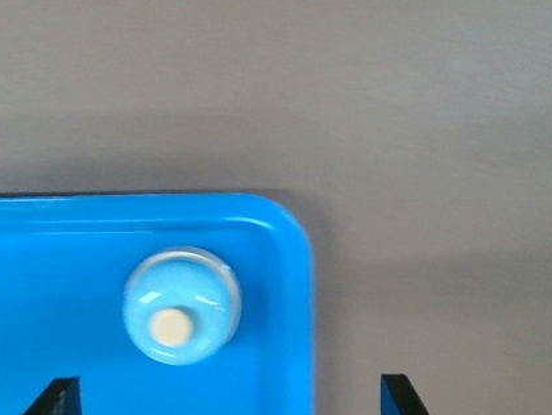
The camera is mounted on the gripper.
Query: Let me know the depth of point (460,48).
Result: 27.8 centimeters or so.
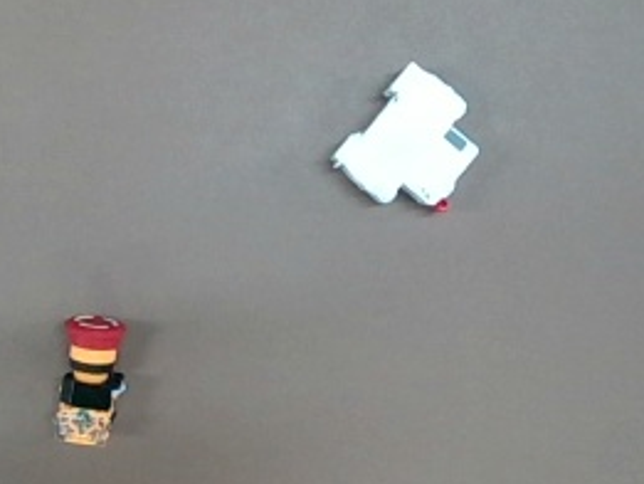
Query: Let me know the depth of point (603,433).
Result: 63.3 centimeters or so.
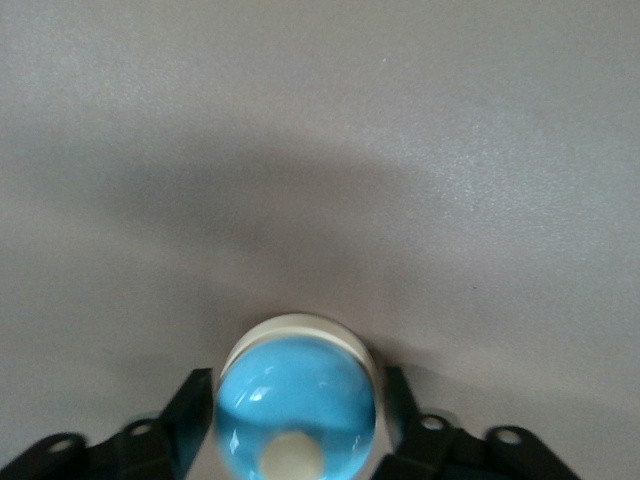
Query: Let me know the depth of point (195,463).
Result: 16.8 centimeters or so.
